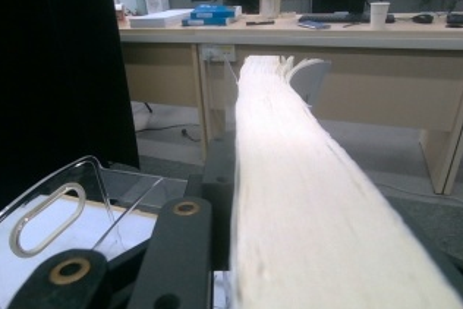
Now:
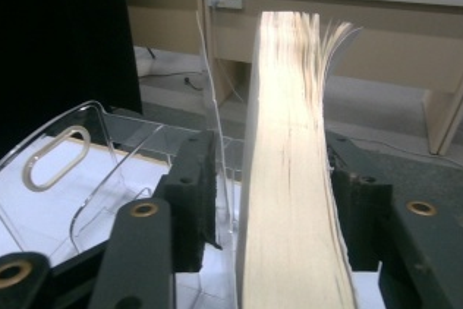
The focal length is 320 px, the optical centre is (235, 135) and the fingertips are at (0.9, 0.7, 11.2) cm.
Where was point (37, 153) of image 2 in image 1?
[28, 214]
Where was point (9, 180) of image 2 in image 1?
out of view
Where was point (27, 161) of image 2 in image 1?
[16, 224]
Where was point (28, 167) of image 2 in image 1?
[17, 230]
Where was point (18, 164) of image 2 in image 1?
[6, 228]
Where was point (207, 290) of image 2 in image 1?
out of view
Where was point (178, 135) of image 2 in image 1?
[177, 188]
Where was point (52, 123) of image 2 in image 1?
[44, 182]
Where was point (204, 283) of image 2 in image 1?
out of view
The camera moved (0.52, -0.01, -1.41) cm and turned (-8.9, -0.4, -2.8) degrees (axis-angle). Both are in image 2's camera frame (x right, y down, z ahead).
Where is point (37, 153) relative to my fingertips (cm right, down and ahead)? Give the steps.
Same point in image 1: (28, 214)
Lens distortion: small
Corrected for the turn = (28, 214) rotated by (8.9, 0.4, 2.8) degrees = (34, 153)
Disparity in x = 34 − 37 = -3 px, too small to triangulate
Estimated depth ≈ 29.1 cm
Right of the camera ≈ -18.2 cm
Down from the camera ≈ 1.6 cm
From the fingertips = (right, down, depth) − fingertips = (-18.2, 1.6, 29.1) − (0.9, 0.7, 11.2) = (-19.1, 0.9, 17.9) cm
Is that point where the fingertips would close? no
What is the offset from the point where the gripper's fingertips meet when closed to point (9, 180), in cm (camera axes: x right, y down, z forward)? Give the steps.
Same point in image 1: out of view, so can't triangulate
Estimated depth ≈ 27.2 cm
Right of the camera ≈ -19.4 cm
Down from the camera ≈ 3.9 cm
From the fingertips = (right, down, depth) − fingertips = (-19.4, 3.9, 27.2) − (0.9, 0.7, 11.2) = (-20.3, 3.2, 16.0) cm
Is that point where the fingertips would close? no
